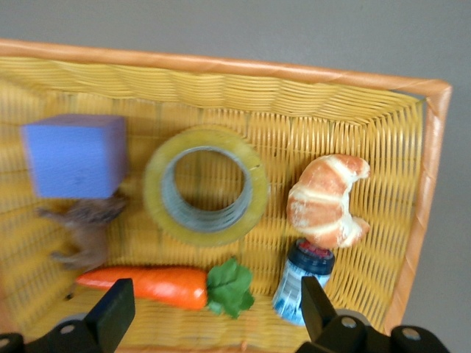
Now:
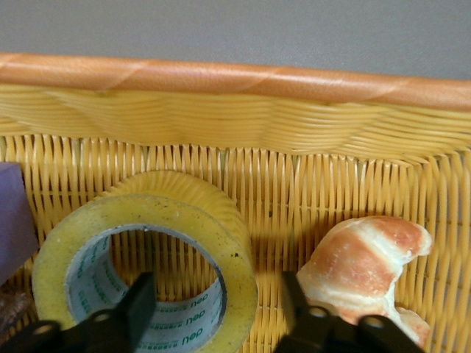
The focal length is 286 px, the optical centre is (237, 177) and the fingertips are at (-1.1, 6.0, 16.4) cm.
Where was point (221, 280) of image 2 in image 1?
[248, 182]
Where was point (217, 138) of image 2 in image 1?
[246, 103]
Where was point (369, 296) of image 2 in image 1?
[330, 196]
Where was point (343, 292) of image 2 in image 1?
[316, 194]
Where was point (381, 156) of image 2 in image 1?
[342, 118]
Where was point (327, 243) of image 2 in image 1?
[309, 168]
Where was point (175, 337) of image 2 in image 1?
[217, 223]
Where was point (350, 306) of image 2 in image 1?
[320, 201]
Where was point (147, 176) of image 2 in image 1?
[202, 126]
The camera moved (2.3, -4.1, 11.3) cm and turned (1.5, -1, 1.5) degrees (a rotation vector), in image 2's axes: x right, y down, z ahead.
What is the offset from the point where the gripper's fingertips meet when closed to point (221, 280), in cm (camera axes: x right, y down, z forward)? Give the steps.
In image 1: (248, 182)
Lens distortion: small
With the camera's turn undone = (248, 182) rotated by (-1.5, 1, -1.5) degrees = (253, 189)
Disparity in y = 189 - 280 = -91 px
Pixels from centre = 189 - 177 = 12 px
Depth = (focal length · move down - pixels from centre · move ahead) / disparity = (286 · (-4.1) - 12 · 11.3) / (-91) = (-1172.6 - 135.6) / (-91) = -1308.2 / (-91) = 14.4 cm
Right of the camera = (x - centre x) · depth / focal length = (221 - 237) · 14.4 / 286 = -0.8 cm
Down from the camera = (y - centre y) · depth / focal length = (280 - 177) · 14.4 / 286 = 5.2 cm
Offset = (right, down, depth) - fingertips = (-0.8, 5.2, 14.4) - (-1.1, 6.0, 16.4) = (0.3, -0.8, -2.0) cm
Is that point where the fingertips would close? yes
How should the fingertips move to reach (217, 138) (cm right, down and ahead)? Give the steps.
In image 1: (246, 103)
Lens distortion: small
With the camera's turn undone = (246, 103) rotated by (-1.5, 1, -1.5) degrees = (249, 111)
Disparity in x = 249 - 217 = 32 px
Pixels from centre = 249 - 237 = 12 px
Depth = (focal length · move right - pixels from centre · move ahead) / disparity = (286 · 2.3 - 12 · 11.3) / 32 = (657.8 - 135.6) / 32 = 522.2 / 32 = 16.3 cm
Right of the camera = (x - centre x) · depth / focal length = (217 - 237) · 16.3 / 286 = -1.1 cm
Down from the camera = (y - centre y) · depth / focal length = (138 - 177) · 16.3 / 286 = -2.2 cm
Offset = (right, down, depth) - fingertips = (-1.1, -2.2, 16.3) - (-1.1, 6.0, 16.4) = (0.0, -8.2, -0.1) cm
Is that point where the fingertips would close? no
